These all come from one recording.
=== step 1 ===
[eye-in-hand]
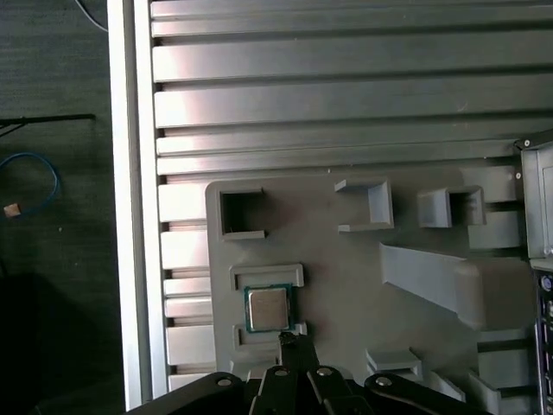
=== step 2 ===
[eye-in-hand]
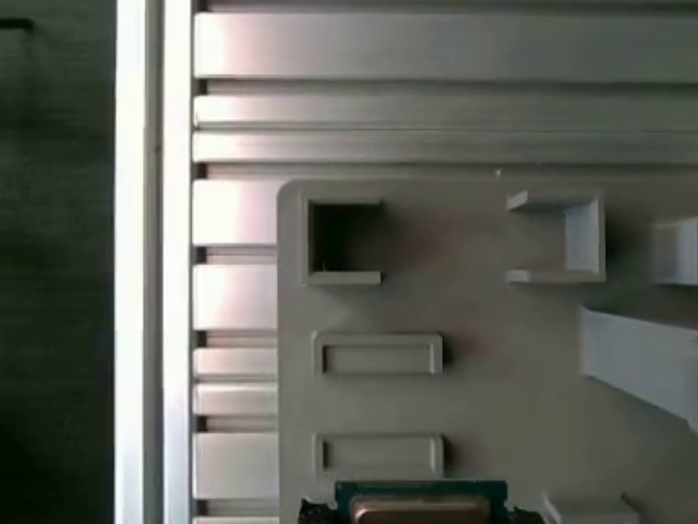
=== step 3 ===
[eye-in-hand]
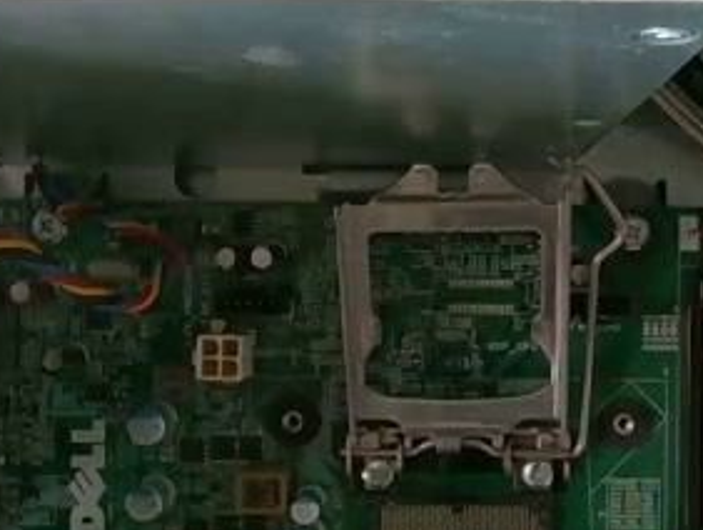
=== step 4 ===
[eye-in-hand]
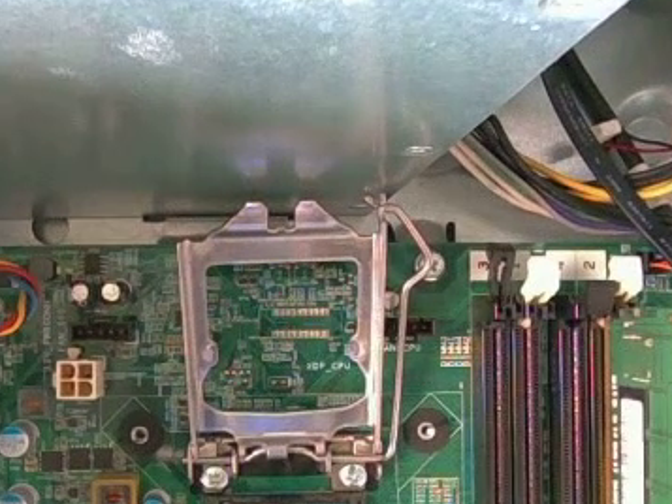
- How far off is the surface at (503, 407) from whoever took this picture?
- 19.7 centimeters
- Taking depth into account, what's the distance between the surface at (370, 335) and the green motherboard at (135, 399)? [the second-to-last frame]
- 6.0 centimeters
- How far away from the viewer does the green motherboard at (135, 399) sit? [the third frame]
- 23.2 centimeters
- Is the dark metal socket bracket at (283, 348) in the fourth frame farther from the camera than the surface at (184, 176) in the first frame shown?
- no
